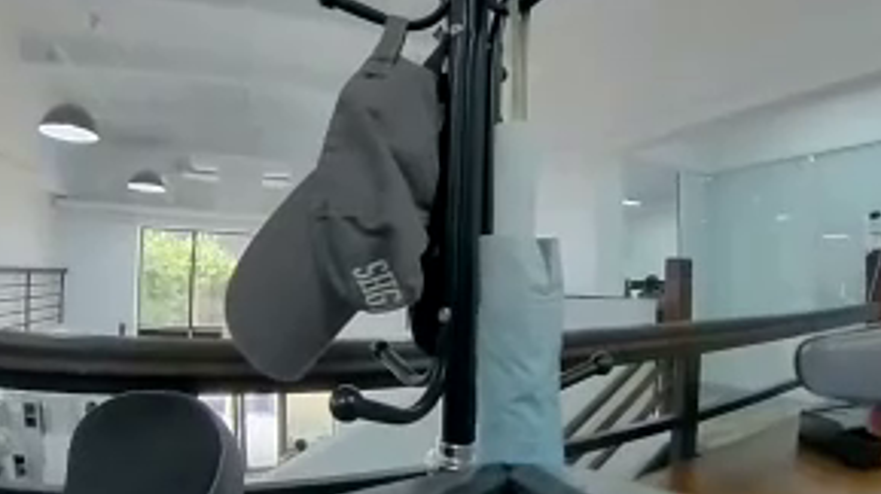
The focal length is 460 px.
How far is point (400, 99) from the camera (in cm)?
33.5
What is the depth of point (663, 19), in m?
3.26
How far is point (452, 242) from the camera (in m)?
0.36
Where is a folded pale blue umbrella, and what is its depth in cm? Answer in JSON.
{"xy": [513, 349], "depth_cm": 29.6}
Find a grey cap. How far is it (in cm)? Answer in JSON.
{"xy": [339, 251], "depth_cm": 30.0}
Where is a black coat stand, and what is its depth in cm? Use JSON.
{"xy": [480, 59], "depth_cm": 38.2}
